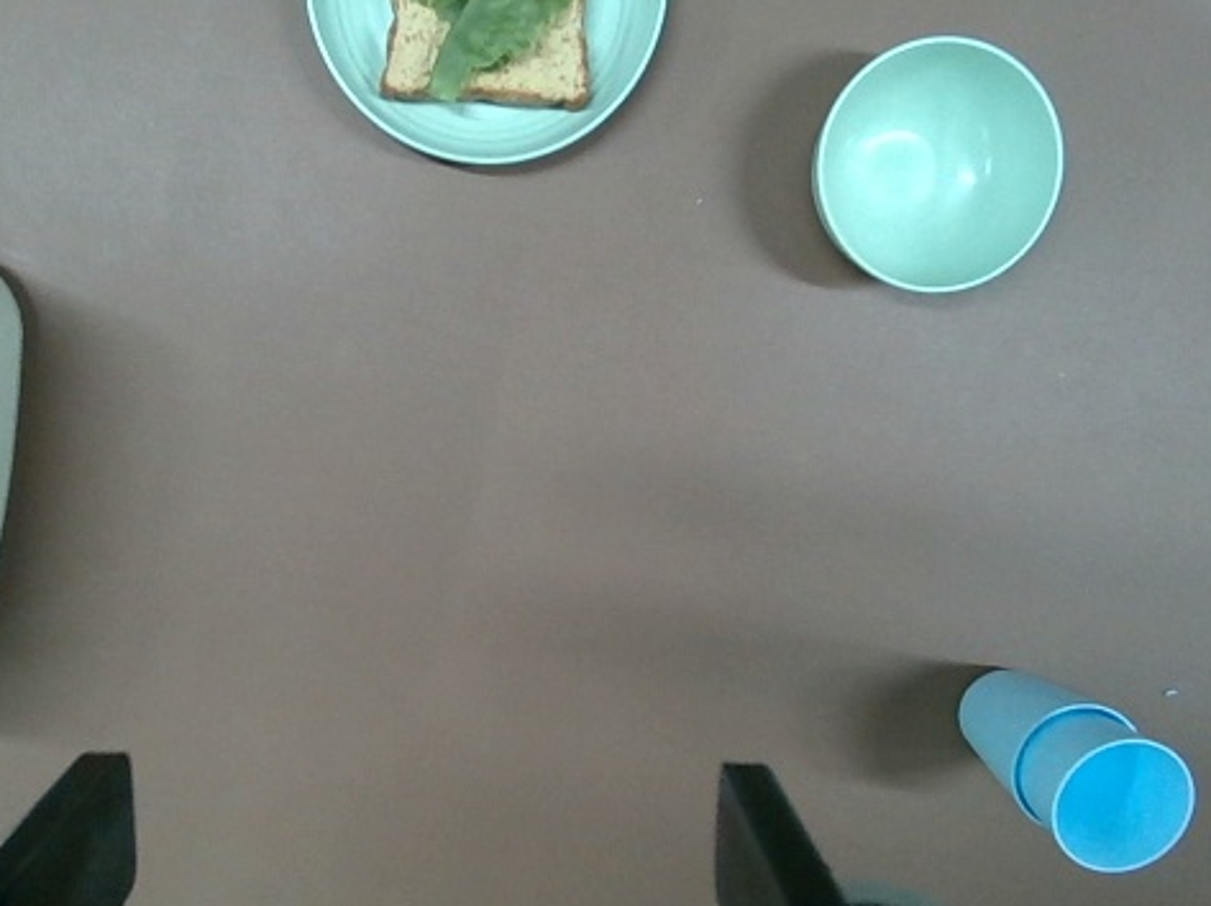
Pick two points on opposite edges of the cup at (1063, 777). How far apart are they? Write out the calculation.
Actual size ≈ 7.4 cm
Edge pixels: (1035, 816), (1114, 709)
Size in the image = √((1114 − 1035)² + (816 − 709)²) = 133 px
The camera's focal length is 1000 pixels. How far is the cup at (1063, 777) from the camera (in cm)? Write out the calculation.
Distance from the camera = focal length × actual size / size in the image = 1000 × 7.4 / 133 = 55.6 cm
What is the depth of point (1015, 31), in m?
0.577
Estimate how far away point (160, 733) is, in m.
0.618
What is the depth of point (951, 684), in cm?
63.0
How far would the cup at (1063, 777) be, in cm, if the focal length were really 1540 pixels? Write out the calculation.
Distance from the camera = focal length × actual size / size in the image = 1540 × 7.4 / 133 = 85.7 cm
